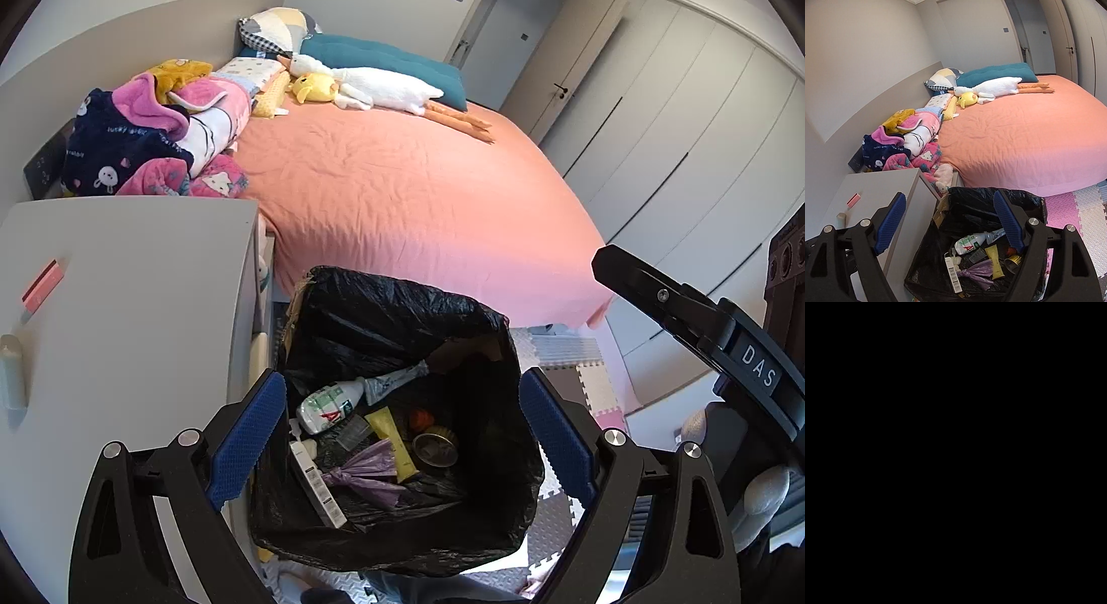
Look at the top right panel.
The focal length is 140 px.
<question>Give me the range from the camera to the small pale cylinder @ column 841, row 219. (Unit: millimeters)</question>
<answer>About 320 mm.</answer>
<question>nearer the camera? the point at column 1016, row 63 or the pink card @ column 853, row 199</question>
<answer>The pink card @ column 853, row 199.</answer>
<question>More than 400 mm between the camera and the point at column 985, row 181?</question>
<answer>Yes.</answer>
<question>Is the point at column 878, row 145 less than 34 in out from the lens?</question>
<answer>Yes.</answer>
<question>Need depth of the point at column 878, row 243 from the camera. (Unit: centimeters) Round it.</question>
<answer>About 6 cm.</answer>
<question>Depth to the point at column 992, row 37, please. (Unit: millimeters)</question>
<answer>About 1942 mm.</answer>
